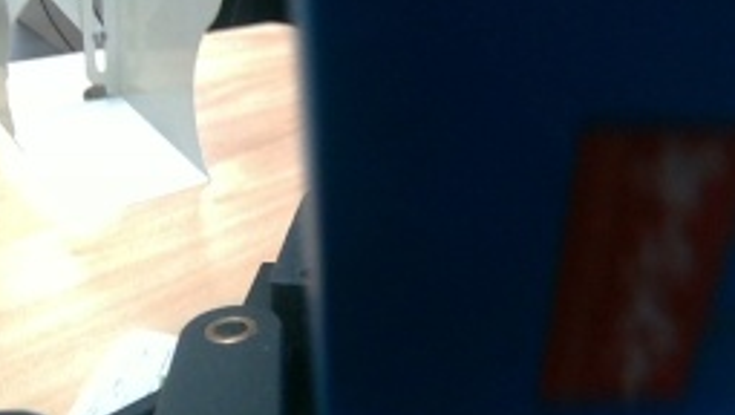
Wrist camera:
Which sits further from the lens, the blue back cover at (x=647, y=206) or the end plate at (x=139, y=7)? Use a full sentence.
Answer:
Of the two, the end plate at (x=139, y=7) and the blue back cover at (x=647, y=206), the farther is the end plate.
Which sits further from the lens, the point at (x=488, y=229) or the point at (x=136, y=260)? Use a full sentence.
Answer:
Of the two, the point at (x=136, y=260) and the point at (x=488, y=229), the farther is the point at (x=136, y=260).
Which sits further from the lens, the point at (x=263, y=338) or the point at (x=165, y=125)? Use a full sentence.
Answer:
Of the two, the point at (x=165, y=125) and the point at (x=263, y=338), the farther is the point at (x=165, y=125).
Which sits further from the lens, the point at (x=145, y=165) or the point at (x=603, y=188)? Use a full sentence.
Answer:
Of the two, the point at (x=603, y=188) and the point at (x=145, y=165), the farther is the point at (x=145, y=165).
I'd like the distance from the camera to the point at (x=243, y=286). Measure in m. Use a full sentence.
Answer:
Measured from the camera, the point at (x=243, y=286) is 0.343 m away.
